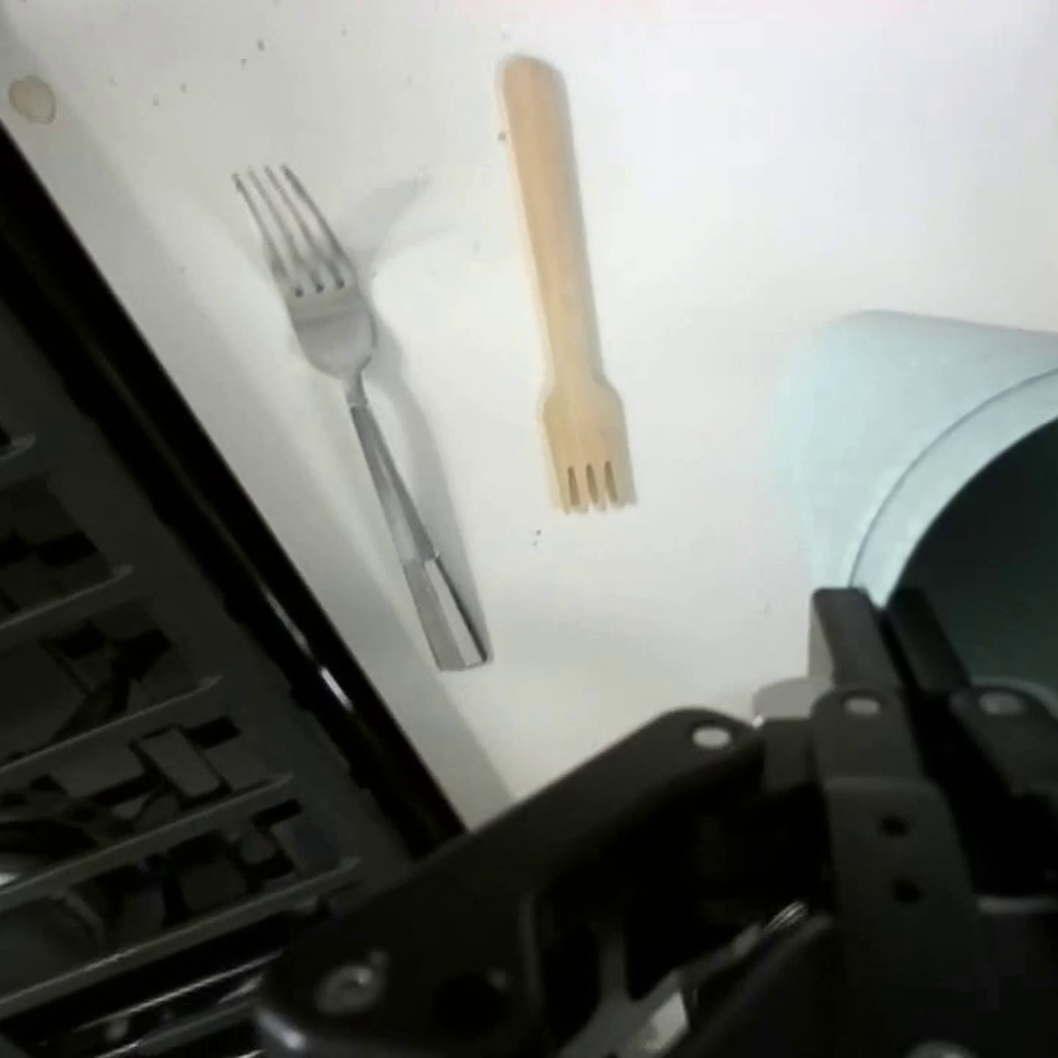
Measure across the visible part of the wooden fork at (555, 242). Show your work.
Actual size ≈ 15.9 cm
Edges: (529, 58), (595, 509)
Size in pixels = sqrt((595 - 529)^2 + (509 - 58)^2) = 456 px
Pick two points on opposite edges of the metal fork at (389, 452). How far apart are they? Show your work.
Actual size ≈ 20.0 cm
Edges: (270, 166), (478, 665)
Size in pixels = sqrt((478 - 270)^2 + (665 - 166)^2) = 541 px
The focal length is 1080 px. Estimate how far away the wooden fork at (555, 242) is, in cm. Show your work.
Distance from the camera = focal length * actual size / size in pixels = 1080 * 15.9 / 456 = 37.7 cm
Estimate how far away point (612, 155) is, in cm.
35.2
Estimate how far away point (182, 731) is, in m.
0.432
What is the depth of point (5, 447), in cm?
34.6
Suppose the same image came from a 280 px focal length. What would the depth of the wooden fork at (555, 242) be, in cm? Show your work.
Distance from the camera = focal length * actual size / size in pixels = 280 * 15.9 / 456 = 9.8 cm
